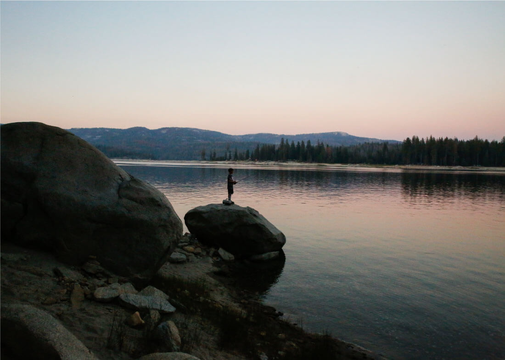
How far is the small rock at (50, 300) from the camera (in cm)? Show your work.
Edge pixels: (42, 303), (59, 298)
True span: about 35.8 cm
Span in the image = sqrt((59 - 42)^2 + (303 - 298)^2) = 18 px
Focal length: about 350 px
Distance = focal length * true span / span in the image = 350 * 35.8 / 18 = 696.1 cm
